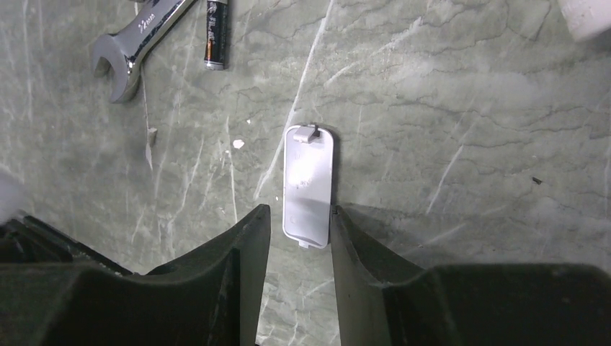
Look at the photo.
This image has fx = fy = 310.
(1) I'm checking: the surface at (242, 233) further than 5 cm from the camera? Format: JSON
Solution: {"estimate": true}
